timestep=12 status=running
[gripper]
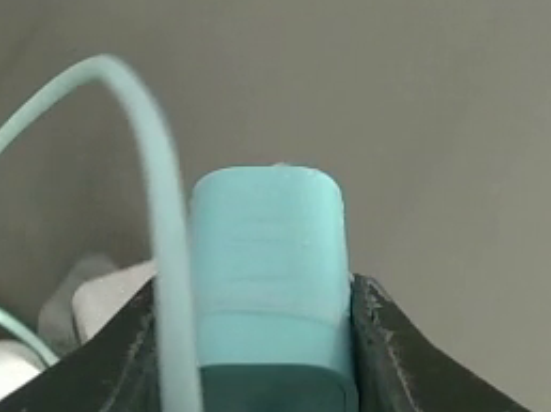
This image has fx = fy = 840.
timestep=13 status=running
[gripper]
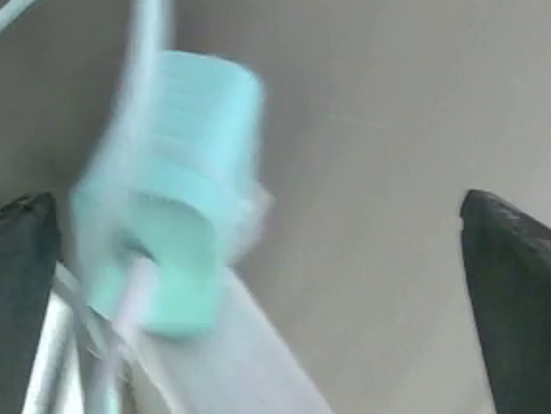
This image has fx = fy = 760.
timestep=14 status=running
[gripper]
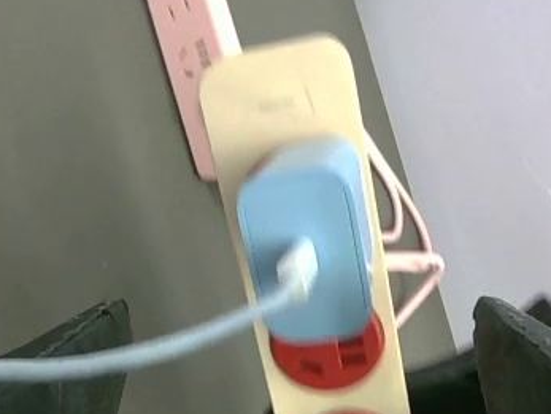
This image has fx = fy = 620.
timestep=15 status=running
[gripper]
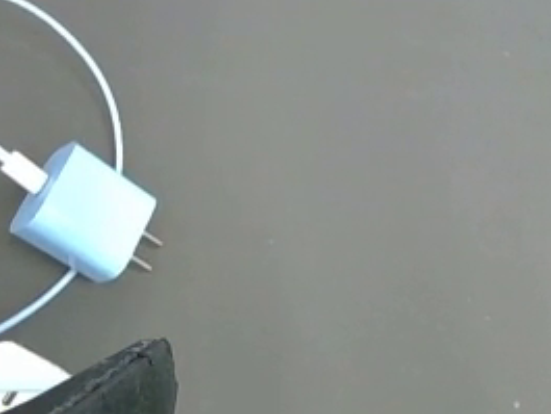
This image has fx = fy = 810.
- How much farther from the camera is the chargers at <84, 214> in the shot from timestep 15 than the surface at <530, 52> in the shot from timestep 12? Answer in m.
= 0.069
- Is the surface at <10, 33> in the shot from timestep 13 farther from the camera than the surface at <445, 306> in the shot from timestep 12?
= no
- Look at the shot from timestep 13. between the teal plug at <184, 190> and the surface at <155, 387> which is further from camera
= surface at <155, 387>
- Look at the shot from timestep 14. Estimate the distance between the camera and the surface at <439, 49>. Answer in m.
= 0.644
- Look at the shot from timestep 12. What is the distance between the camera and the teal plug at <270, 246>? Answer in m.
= 0.132
